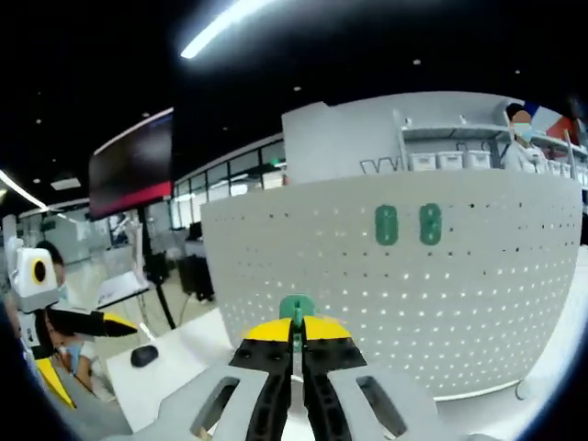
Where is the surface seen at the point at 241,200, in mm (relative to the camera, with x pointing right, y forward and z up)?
(-91, 301, 43)

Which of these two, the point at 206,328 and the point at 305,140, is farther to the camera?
the point at 305,140

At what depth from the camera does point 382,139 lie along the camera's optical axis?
2.299 meters

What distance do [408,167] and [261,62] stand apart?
2041 mm

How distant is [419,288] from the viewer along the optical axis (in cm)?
18.6

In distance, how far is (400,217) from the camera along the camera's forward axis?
0.189m

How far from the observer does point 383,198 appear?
0.641 ft

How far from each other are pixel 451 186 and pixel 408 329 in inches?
7.09

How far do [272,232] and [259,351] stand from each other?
0.215 metres

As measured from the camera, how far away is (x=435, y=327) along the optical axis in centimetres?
17.7

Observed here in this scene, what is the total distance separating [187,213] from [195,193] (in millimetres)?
699

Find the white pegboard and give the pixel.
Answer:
(478, 303)

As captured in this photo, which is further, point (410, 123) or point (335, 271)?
point (410, 123)

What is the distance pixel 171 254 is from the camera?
3.882 metres

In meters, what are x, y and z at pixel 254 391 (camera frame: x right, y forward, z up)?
(-0.014, 0.044, -0.051)

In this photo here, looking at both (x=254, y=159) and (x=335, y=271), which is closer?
(x=335, y=271)

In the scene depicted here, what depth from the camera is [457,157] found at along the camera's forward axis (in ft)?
4.571

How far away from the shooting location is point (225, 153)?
4253mm
